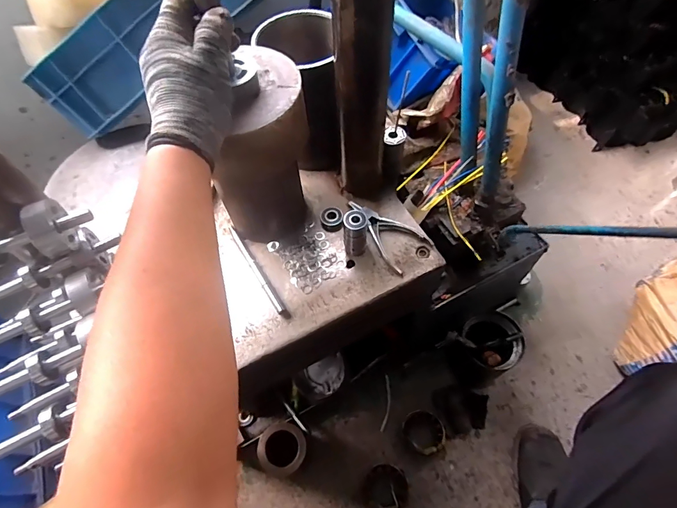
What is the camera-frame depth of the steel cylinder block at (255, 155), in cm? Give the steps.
Edges: (263, 47), (259, 242)
True size across the view: about 24.9 cm
Size in pixels = sqrt((263 - 259)^2 + (242 - 47)^2) = 195 px
Focal length: about 390 px
Depth = focal length * true size / size in pixels = 390 * 24.9 / 195 = 49.8 cm
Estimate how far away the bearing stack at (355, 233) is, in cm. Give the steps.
Edges: (355, 209), (355, 256)
True size across the view: about 6.4 cm
Size in pixels = 256 - 209 = 47 px
Depth = focal length * true size / size in pixels = 390 * 6.4 / 47 = 53.1 cm
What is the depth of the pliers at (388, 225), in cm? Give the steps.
Edges: (347, 203), (432, 246)
True size across the view: about 13.6 cm
Size in pixels = sqrt((432 - 347)^2 + (246 - 203)^2) = 95 px
Depth = focal length * true size / size in pixels = 390 * 13.6 / 95 = 55.8 cm
